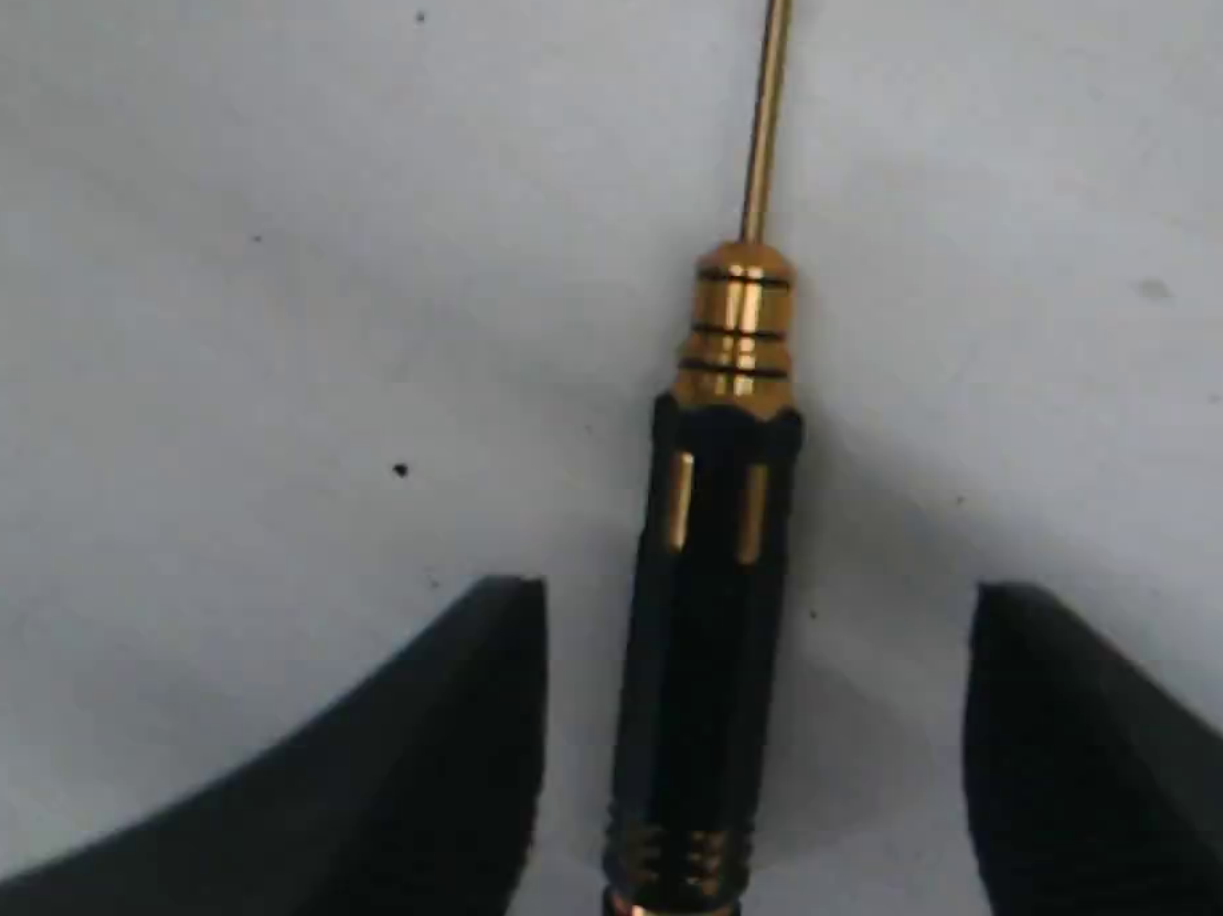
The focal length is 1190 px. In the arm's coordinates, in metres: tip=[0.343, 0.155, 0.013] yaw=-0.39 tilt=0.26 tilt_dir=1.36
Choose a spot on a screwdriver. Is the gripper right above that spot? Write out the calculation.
Screwdriver: at (710, 583)
Spot straight below the gripper: (762, 611)
Error right in the image ~ -0.006 m
Error up in the image ~ 0.003 m
Image right, in the arm's axes = (cos(yaw), sin(yaw)) = (cos(-0.39), sin(-0.39)) = (0.925, -0.380)
Image up, in the arm's axes = (-sin(yaw), cos(yaw)) = (0.380, 0.925)
Move = error right * image right + error up * image up = -0.006 * (0.925, -0.380) + 0.003 * (0.380, 0.925) = (-0.004, 0.005) m
Goal = tip + move = (0.343, 0.155) + (-0.004, 0.005) = (0.339, 0.160) m
Length of the move = sqrt((-0.004)**2 + 0.005**2) = 0.006 m
Lined up (within 0.02 m)? 0.006 < 0.02, so yes
